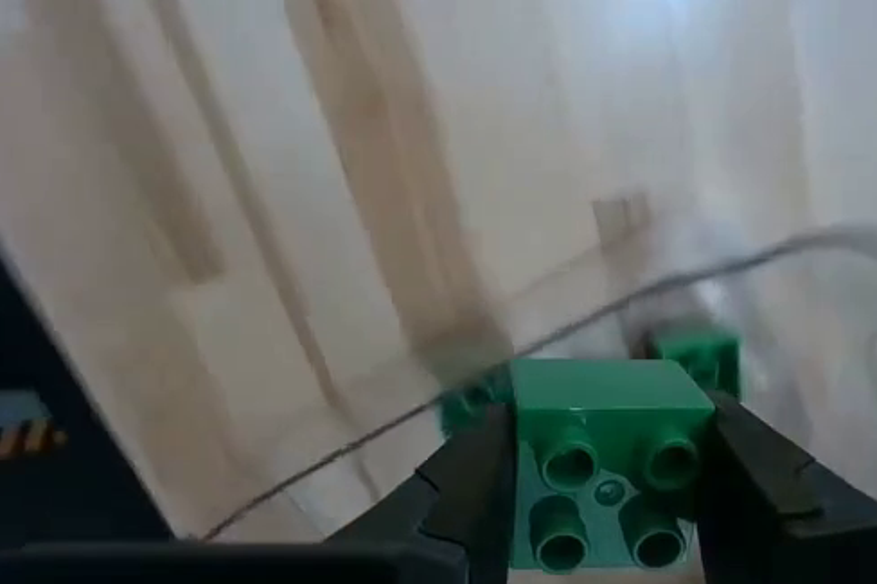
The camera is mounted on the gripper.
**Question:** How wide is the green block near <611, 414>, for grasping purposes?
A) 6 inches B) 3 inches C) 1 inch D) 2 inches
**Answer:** C)

